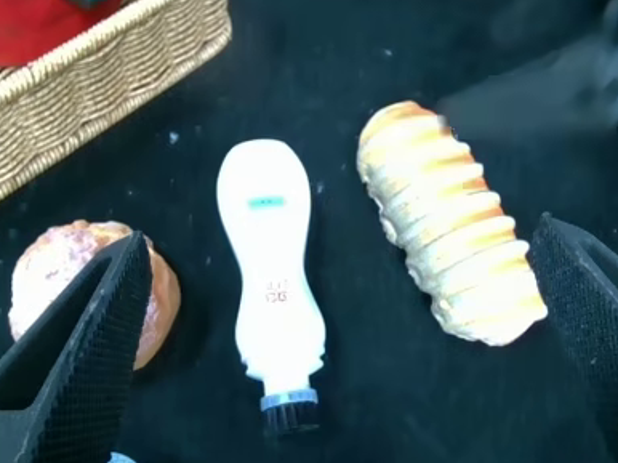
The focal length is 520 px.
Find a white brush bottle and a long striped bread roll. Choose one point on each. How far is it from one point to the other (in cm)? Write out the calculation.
White brush bottle: pixel (264, 202), depth ≈ 26.0 cm
Long striped bread roll: pixel (445, 221), depth ≈ 26.8 cm
Difference across the image ≈ 9.4 cm
Depth difference = 26.8 - 26.0 = 0.8 cm
Total distance = √(difference across the image² + depth difference²) = √(9.4² + 0.8²) = 9.4 cm
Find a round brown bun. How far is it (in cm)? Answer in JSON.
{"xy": [64, 247], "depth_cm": 22.0}
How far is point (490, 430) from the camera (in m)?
0.26
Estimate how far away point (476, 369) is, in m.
0.28
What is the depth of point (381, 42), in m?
0.35
